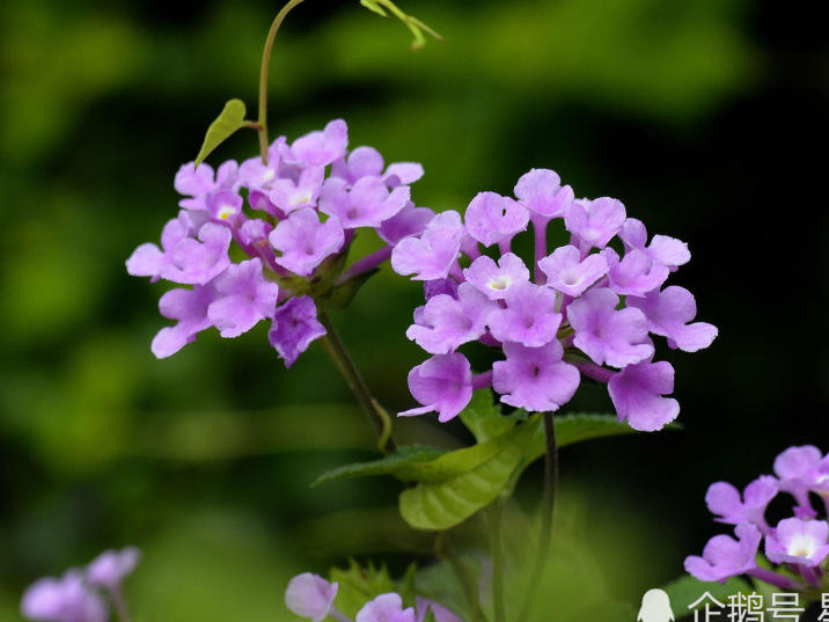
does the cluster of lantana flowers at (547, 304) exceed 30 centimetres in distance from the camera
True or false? false
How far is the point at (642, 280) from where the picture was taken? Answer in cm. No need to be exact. 17
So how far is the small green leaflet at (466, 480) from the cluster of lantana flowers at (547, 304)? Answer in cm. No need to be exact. 2
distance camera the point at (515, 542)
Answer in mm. 205
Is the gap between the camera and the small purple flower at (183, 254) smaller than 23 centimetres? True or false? true
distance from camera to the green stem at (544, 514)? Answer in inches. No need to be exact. 7
